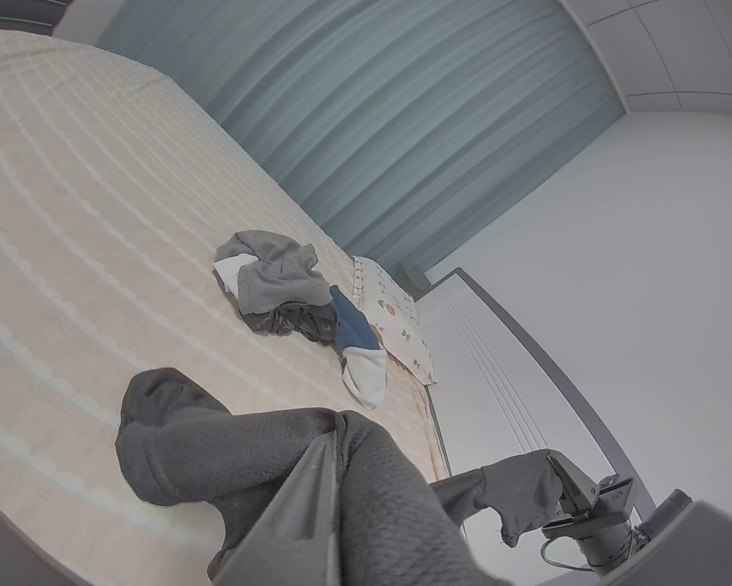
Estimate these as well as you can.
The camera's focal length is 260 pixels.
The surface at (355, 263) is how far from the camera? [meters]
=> approximately 1.35 m
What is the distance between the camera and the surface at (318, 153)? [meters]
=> approximately 1.48 m
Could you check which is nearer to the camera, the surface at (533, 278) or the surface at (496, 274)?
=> the surface at (533, 278)
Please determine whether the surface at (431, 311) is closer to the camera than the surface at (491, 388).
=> nope
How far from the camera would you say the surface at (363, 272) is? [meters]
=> approximately 1.22 m
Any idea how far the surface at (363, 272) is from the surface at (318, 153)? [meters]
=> approximately 0.86 m
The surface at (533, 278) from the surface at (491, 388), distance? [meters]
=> approximately 0.57 m
